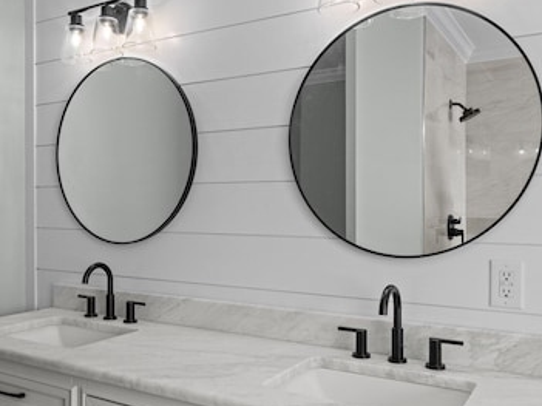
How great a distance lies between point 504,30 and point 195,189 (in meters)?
1.15

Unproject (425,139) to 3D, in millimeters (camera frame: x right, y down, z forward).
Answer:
(445, -184, 1713)

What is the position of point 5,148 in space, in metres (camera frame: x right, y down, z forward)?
(-1.16, -0.24, 2.52)

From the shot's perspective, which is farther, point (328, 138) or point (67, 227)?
point (67, 227)

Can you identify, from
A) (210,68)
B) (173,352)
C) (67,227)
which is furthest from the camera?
(67,227)

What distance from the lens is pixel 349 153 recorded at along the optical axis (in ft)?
6.08

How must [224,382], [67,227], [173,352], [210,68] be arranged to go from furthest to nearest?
[67,227] > [210,68] > [173,352] > [224,382]

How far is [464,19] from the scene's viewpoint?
166 cm

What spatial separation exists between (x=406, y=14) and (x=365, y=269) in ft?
2.54

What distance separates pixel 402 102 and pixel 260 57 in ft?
1.74

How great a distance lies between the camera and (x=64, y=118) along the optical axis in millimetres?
2486

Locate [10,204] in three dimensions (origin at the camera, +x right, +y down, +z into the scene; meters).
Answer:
(-1.15, 0.01, 2.54)

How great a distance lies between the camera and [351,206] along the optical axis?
1.84m

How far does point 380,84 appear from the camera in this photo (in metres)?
1.79

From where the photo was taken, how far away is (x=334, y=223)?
1.86 metres

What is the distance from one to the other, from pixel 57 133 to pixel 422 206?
5.28ft

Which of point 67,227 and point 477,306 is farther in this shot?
point 67,227

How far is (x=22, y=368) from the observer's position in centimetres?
182

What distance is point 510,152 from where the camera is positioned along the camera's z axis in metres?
1.60

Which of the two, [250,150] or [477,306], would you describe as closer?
[477,306]

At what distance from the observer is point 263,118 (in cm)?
200

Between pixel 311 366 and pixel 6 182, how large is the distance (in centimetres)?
161

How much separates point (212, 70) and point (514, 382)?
4.53 feet
